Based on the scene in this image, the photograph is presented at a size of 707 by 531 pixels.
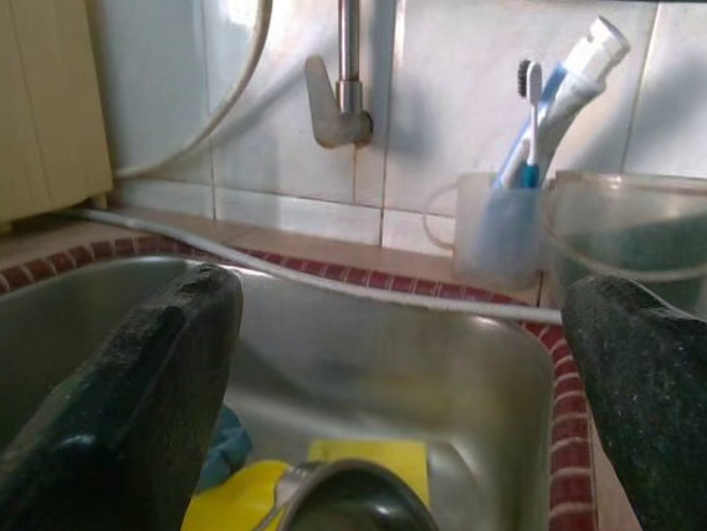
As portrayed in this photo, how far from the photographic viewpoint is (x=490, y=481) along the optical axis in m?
0.353

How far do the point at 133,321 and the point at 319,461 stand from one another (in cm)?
32.2

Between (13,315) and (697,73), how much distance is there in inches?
21.07

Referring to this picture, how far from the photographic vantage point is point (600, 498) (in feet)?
0.631

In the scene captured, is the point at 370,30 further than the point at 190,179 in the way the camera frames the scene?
No

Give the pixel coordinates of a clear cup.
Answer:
[490,226]

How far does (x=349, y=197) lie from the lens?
47.5 cm

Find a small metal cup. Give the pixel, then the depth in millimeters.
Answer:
(357, 519), 278 millimeters

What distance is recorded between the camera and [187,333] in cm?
7.3

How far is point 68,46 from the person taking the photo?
477 mm

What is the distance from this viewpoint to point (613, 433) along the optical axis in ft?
0.270

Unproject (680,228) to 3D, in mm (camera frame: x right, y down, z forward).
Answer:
(186, -21, 281)

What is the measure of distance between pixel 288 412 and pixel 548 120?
0.318 metres

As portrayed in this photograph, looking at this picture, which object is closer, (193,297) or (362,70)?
(193,297)

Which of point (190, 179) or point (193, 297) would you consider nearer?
point (193, 297)

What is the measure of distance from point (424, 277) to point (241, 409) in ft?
0.675

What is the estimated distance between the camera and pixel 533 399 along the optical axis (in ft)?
0.991

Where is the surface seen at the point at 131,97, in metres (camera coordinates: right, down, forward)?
(-0.239, -0.180, 0.534)

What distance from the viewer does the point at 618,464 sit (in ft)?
0.264
